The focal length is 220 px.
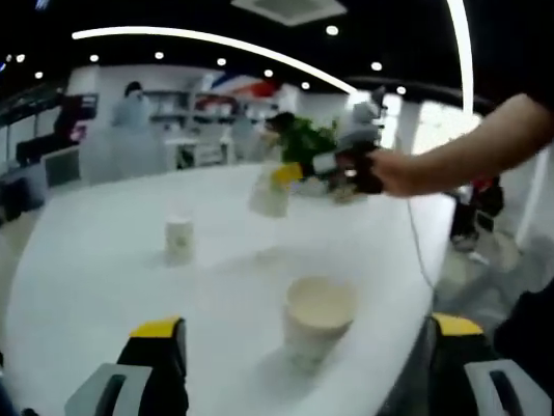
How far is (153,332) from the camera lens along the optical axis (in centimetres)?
8.0

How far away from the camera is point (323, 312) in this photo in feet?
0.576

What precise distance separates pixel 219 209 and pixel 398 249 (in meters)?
0.522

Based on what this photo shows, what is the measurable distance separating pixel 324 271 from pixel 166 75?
209.48 inches

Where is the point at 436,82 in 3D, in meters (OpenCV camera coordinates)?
(3.140, -2.719, 3.124)

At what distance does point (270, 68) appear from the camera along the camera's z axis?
531.6 centimetres

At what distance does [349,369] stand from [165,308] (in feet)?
0.877

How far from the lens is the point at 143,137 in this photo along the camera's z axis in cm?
95.4

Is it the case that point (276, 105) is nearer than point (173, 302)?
No

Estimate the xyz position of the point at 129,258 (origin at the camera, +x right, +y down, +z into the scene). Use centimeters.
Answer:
(-30.0, 9.2, 36.3)

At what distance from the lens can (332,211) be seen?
0.734 m

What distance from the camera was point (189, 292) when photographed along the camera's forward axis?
0.315 meters

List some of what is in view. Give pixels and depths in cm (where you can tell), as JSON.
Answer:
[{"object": "upright paper cup", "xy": [319, 322], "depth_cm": 16.4}, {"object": "white table", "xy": [102, 272]}, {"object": "green plant", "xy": [304, 142], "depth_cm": 75.6}]

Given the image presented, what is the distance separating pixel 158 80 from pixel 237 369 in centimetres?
534.9

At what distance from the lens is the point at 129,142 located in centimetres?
89.9

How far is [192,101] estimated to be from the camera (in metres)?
4.451

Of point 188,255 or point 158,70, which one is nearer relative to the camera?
point 188,255

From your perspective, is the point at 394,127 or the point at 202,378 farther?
the point at 394,127
